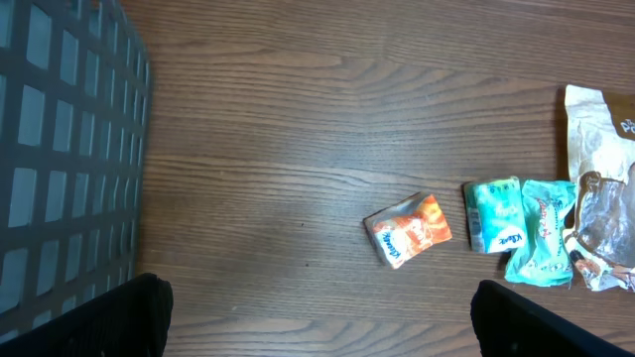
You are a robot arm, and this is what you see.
Q1. What would the camera-frame (x forward, y right, z up) coordinates of the small orange packet be, in cm, if you shifted the origin to the gripper's fingertips?
A1. (22.2, 8.9, -1.3)

